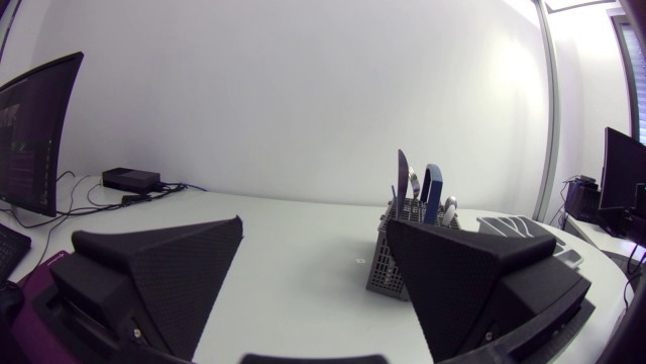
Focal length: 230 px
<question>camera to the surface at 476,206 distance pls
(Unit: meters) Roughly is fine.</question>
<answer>approximately 0.87 m</answer>
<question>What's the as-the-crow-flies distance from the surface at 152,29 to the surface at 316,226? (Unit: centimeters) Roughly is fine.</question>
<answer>approximately 100 cm</answer>
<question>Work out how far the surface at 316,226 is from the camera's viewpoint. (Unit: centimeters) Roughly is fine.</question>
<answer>approximately 60 cm</answer>
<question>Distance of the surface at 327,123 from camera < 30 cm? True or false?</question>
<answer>false</answer>
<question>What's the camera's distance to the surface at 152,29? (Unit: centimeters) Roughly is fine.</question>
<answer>approximately 65 cm</answer>
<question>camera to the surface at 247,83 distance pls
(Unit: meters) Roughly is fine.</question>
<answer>approximately 0.73 m</answer>
